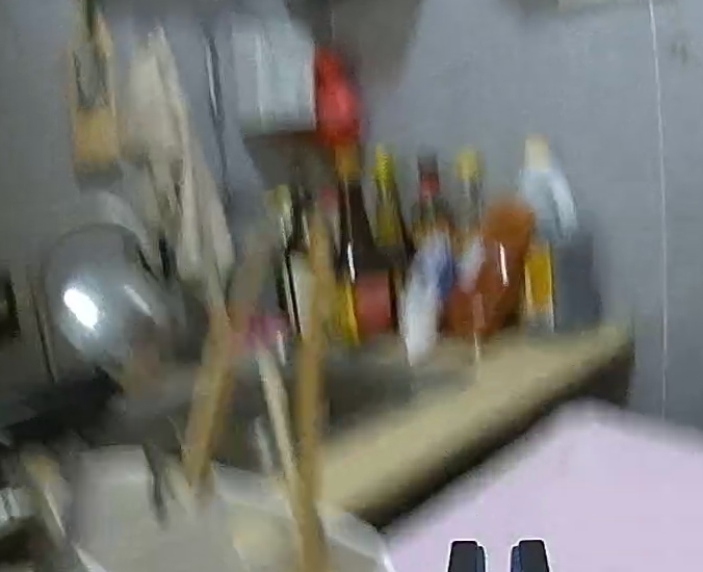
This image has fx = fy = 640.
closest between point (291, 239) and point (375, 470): point (375, 470)
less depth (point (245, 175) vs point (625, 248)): point (625, 248)
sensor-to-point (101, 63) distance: 82.8 centimetres
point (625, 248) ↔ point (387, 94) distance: 48.0 centimetres
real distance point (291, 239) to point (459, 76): 35.2 centimetres
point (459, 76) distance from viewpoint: 93.8 centimetres
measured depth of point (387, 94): 104.9 centimetres
